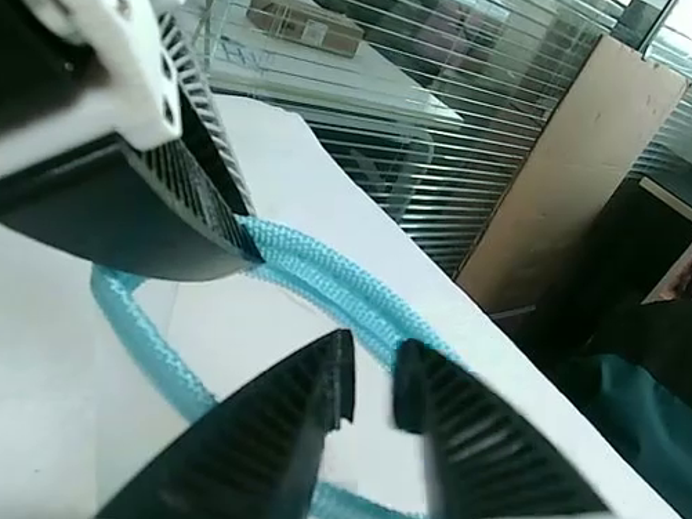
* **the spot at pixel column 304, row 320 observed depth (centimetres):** 43
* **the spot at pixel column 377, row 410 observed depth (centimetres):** 40
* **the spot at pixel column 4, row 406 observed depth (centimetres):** 30
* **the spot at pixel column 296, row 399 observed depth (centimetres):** 11
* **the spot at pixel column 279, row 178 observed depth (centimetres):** 56
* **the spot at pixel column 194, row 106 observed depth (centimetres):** 16
